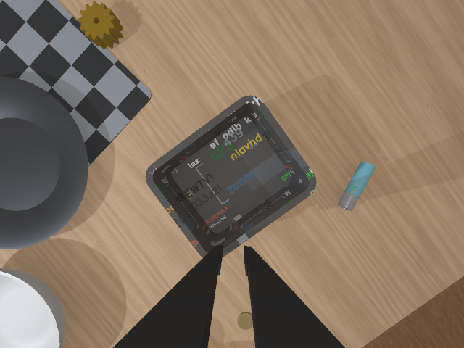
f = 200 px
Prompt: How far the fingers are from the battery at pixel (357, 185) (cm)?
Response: 13.8cm

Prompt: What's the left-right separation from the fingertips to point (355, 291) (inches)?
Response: right 5.3in

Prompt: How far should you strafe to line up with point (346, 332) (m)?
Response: right 0.125m

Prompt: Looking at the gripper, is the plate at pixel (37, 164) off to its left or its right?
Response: left

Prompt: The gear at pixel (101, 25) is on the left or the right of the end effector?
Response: left

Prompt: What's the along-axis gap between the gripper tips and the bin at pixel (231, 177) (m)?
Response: 0.048m

